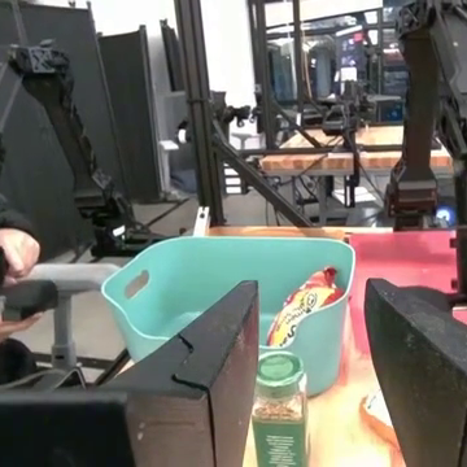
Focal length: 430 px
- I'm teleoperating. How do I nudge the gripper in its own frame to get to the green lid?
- Left by 1.0 cm / down by 16.6 cm / forward by 17.6 cm
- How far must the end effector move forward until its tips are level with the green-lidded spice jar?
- About 16.1 cm
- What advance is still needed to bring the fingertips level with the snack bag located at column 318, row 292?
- About 31.7 cm
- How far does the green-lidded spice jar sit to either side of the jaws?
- Left by 1.0 cm
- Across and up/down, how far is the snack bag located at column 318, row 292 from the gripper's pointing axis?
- Right by 3.1 cm / down by 17.1 cm
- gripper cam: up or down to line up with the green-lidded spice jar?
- Down
